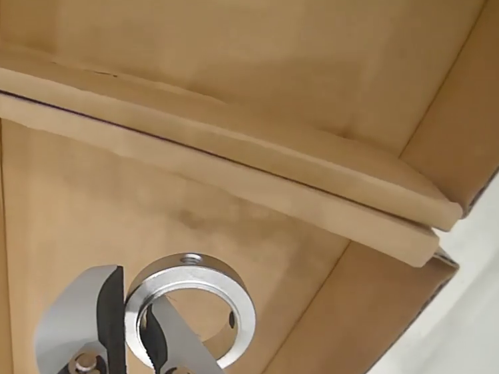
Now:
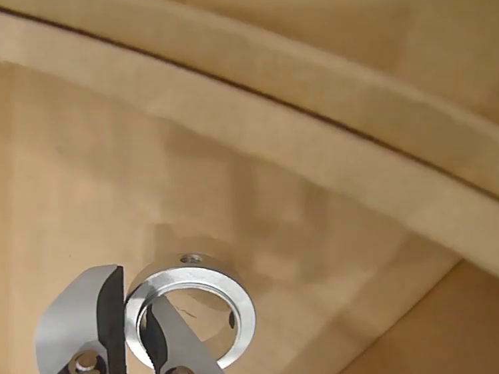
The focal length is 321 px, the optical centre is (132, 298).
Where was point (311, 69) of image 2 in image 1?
[198, 129]
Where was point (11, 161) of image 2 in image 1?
[30, 189]
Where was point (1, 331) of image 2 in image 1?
[20, 332]
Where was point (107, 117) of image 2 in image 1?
[101, 154]
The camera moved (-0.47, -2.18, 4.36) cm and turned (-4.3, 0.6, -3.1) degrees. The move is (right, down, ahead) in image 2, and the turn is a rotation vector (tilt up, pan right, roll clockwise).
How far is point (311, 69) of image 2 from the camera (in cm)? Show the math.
Match in image 1: (198, 129)
Lens distortion: too large to triangulate
Depth by eye: about 4.3 cm
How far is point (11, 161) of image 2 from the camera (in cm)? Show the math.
Match in image 1: (30, 189)
Lens distortion: small
Corrected for the turn = (30, 189) rotated by (4.3, -0.6, 3.1) degrees = (30, 155)
Shift in x = 30 - 11 = 19 px
Pixels from centre = 30 - 132 = -102 px
Depth = (focal length * move right - pixels from centre * move ahead) / shift = (321 * (-0.47) - (-102) * 4.36) / 19 = (-150.87 - (-444.72)) / 19 = 293.85 / 19 = 15.5 cm
